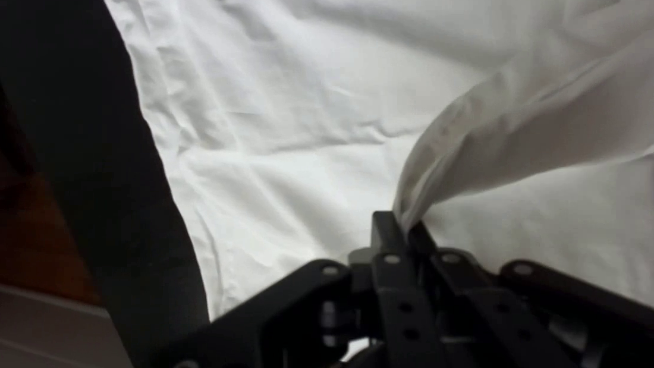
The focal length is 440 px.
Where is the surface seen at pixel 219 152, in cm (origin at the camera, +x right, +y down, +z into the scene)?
(-6.9, -2.0, 27.9)

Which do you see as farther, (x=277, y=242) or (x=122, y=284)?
(x=122, y=284)

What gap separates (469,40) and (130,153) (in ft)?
0.82

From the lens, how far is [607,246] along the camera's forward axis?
22.9 centimetres

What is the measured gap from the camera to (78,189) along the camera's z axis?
358 millimetres

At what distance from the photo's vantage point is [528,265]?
0.400 feet

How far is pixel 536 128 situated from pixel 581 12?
0.08 m

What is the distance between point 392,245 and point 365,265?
0.01 m

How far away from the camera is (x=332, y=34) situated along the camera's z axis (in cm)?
25.3

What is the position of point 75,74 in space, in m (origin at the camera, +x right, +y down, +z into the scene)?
(-0.192, -0.084, 0.332)

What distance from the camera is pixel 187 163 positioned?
0.945ft

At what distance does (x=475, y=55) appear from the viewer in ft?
0.76

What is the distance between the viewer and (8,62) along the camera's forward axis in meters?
0.35

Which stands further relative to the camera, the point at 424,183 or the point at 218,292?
the point at 218,292

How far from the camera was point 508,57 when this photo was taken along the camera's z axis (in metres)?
0.23

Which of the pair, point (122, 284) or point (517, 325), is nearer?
point (517, 325)

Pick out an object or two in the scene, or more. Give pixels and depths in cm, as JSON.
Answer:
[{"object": "white towel", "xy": [288, 112], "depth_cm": 26.6}]

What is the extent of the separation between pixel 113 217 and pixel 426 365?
335 millimetres
